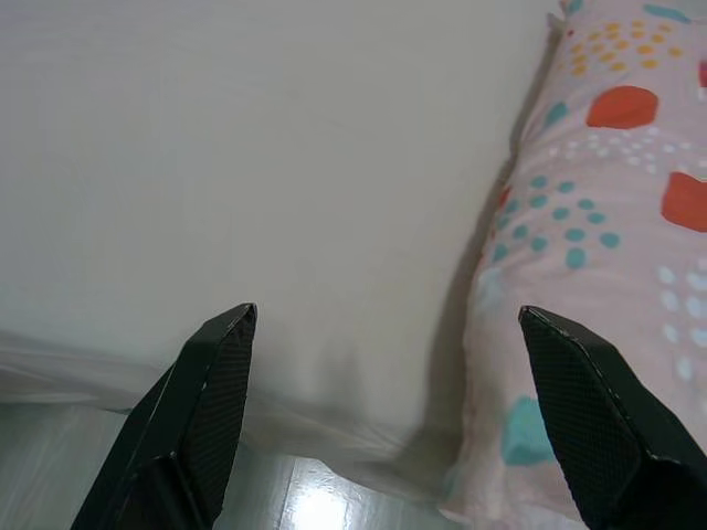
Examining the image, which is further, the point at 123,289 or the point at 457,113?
the point at 457,113

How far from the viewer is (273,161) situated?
430 mm

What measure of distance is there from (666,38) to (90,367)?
58.4 cm

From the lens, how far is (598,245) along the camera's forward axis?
306mm

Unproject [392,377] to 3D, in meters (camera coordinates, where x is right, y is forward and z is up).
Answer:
(0.032, 0.348, -0.088)

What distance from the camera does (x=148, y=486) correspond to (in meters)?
0.066

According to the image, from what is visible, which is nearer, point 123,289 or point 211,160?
point 123,289

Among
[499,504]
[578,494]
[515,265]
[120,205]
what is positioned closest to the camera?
[578,494]

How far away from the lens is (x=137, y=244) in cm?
36.9

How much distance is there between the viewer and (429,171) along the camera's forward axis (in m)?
0.450

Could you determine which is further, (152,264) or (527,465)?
(152,264)

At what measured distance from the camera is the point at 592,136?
1.231 ft

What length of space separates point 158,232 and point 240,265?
75 millimetres

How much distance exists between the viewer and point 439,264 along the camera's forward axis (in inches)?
15.72

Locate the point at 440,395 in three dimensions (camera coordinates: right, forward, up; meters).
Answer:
(0.068, 0.346, -0.102)

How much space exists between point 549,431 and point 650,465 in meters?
0.034

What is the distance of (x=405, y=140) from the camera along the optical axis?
0.468 metres

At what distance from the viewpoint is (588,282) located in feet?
0.947

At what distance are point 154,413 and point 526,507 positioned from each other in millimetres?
217

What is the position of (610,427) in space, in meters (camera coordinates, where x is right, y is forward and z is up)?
(0.044, 0.076, -0.028)

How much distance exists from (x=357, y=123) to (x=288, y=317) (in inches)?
8.99

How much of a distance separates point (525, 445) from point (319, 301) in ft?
0.623

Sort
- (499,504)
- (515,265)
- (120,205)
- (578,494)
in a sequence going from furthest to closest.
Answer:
(120,205)
(515,265)
(499,504)
(578,494)
